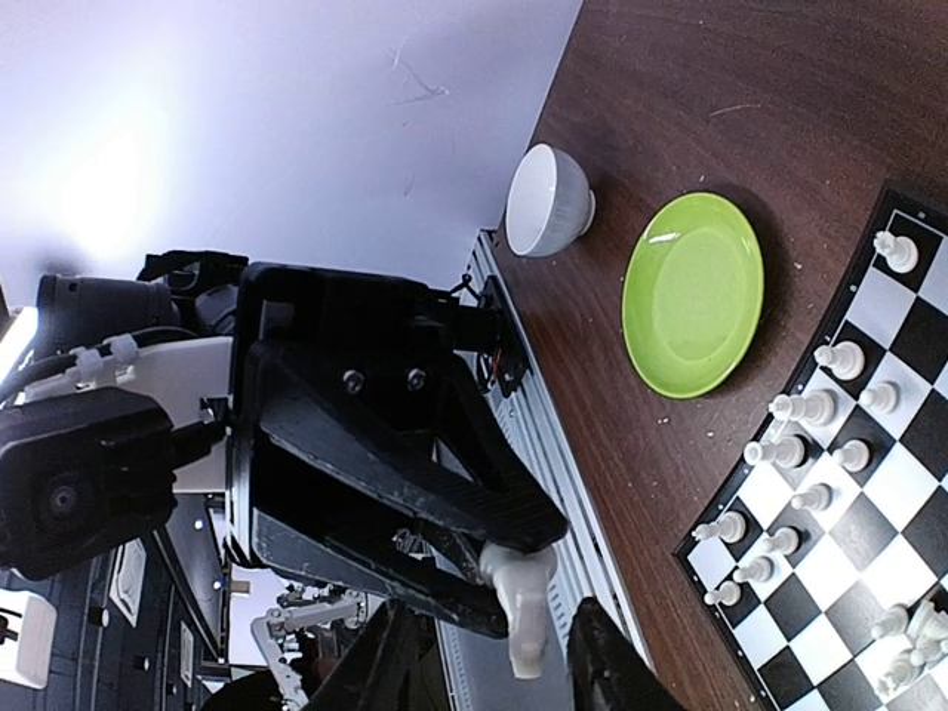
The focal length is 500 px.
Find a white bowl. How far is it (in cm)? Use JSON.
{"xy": [554, 174], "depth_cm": 45.6}
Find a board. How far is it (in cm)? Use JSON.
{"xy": [874, 551], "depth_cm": 18.1}
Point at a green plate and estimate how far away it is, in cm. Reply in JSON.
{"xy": [692, 295], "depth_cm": 35.1}
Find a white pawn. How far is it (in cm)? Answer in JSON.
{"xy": [899, 252], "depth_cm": 18.1}
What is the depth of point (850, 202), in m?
0.228
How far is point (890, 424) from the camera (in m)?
0.186
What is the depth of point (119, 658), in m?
2.515
